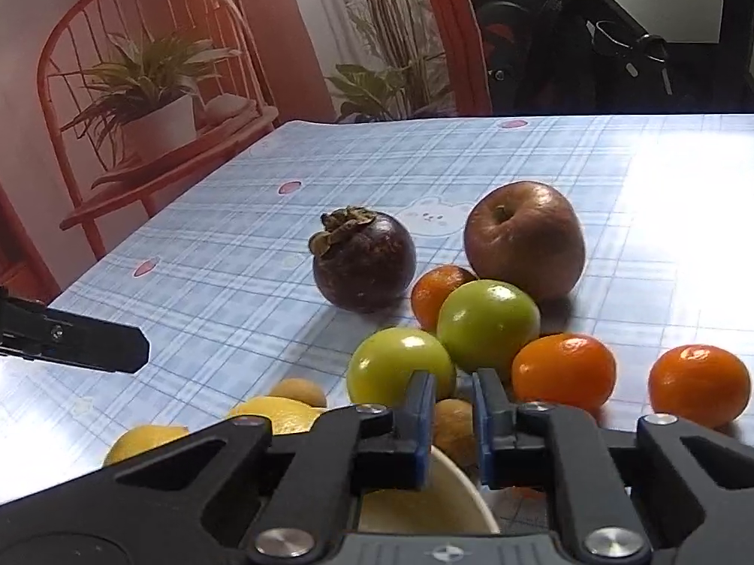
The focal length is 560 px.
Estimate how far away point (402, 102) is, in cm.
116.3
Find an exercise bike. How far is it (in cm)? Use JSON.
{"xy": [562, 48], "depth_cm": 116.3}
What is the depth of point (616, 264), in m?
0.304
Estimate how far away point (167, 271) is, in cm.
44.4
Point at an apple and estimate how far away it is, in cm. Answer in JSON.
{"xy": [525, 238], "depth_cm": 26.2}
